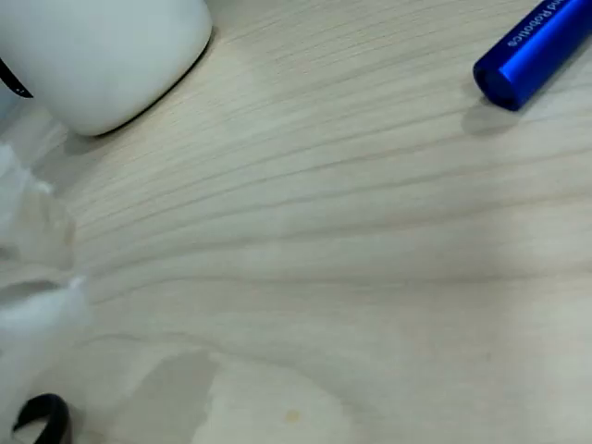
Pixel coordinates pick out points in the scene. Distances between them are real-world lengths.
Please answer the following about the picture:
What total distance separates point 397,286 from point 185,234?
0.059 m

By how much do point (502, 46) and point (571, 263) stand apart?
1.75 inches

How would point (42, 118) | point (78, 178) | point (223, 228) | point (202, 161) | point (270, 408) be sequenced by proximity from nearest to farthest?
point (270, 408)
point (223, 228)
point (202, 161)
point (78, 178)
point (42, 118)

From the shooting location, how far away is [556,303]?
67 millimetres

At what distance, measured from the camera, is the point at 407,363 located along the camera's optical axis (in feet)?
0.243

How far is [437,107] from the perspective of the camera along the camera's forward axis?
0.352ft

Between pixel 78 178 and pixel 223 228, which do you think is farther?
pixel 78 178

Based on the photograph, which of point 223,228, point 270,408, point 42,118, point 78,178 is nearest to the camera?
point 270,408

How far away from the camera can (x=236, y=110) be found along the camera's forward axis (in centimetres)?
15.4

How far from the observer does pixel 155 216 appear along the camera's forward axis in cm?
13.7

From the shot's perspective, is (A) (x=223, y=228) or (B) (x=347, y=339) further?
(A) (x=223, y=228)

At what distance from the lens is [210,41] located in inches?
8.49

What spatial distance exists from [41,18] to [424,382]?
0.163m

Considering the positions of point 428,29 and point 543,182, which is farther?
point 428,29

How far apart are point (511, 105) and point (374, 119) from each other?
32 millimetres

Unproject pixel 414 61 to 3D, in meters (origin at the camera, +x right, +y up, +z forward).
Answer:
(0.022, 0.041, 0.123)

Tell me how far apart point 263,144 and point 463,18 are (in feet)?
0.200

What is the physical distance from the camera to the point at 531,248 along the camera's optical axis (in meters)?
0.075

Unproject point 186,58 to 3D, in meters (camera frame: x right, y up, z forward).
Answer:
(-0.051, 0.066, 0.192)

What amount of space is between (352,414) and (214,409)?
0.085 feet

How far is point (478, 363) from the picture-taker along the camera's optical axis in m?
0.068

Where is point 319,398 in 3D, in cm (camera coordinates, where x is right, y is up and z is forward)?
(0.0, -2.4, 7.7)

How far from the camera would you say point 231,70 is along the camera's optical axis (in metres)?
0.178
